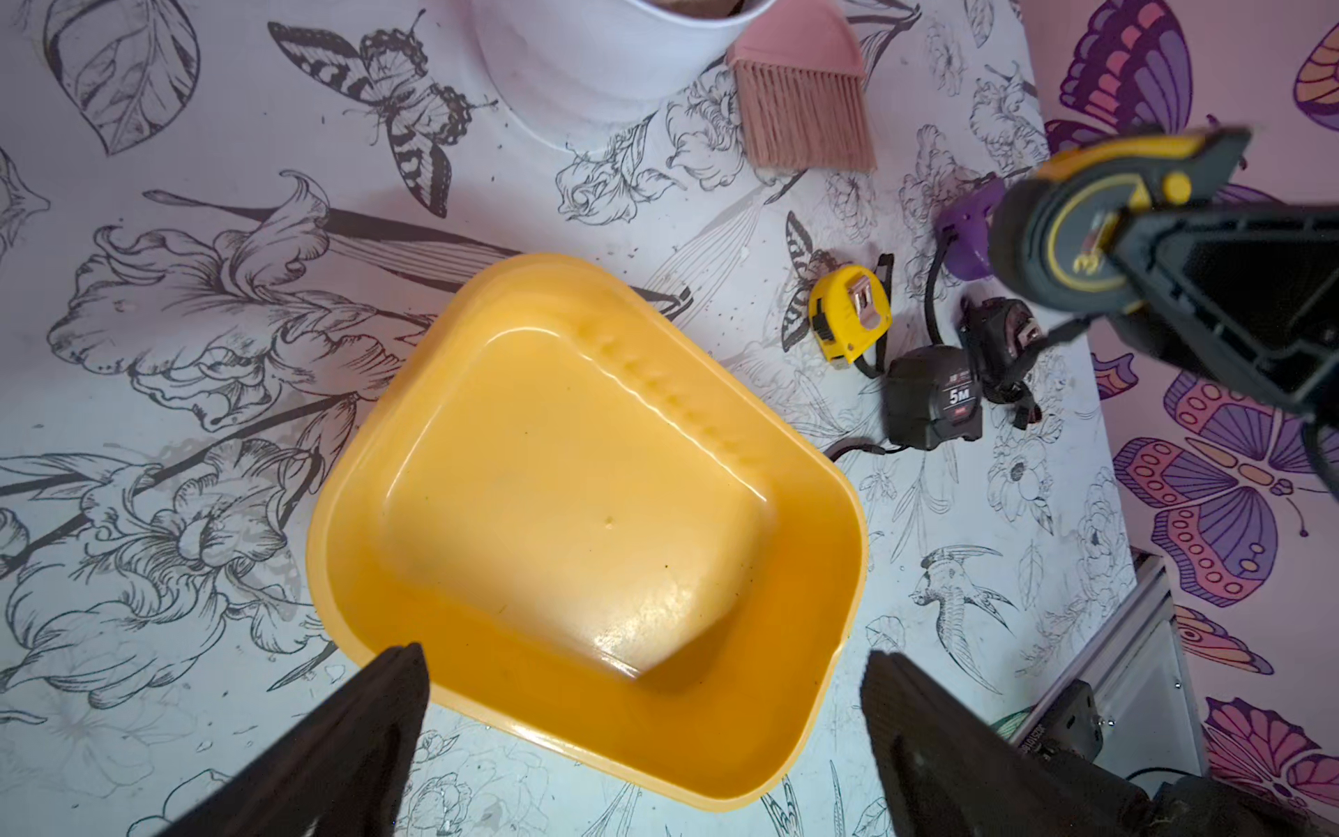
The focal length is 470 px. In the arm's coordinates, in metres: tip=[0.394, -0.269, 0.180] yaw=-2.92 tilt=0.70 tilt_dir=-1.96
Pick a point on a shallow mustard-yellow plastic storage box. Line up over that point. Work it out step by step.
Shallow mustard-yellow plastic storage box: pixel (579, 518)
Spot straight below the gripper: (514, 545)
Error right in the picture ~ 0.032 m
Error up in the picture ~ 0.011 m
Picture right, in the arm's axes = (cos(yaw), sin(yaw)) = (cos(-2.92), sin(-2.92)) = (-0.976, -0.220)
Picture up, in the arm's axes = (-sin(yaw), cos(yaw)) = (0.220, -0.976)
Move = error right * picture right + error up * picture up = 0.032 * (-0.976, -0.220) + 0.011 * (0.220, -0.976) = (-0.029, -0.018) m
New position = tip + move = (0.394, -0.269) + (-0.029, -0.018) = (0.365, -0.287) m
Length of the move = sqrt((-0.029)**2 + (-0.018)**2) = 0.034 m
Lined up before the move (within 0.02 m)? 0.034 >= 0.02, so no
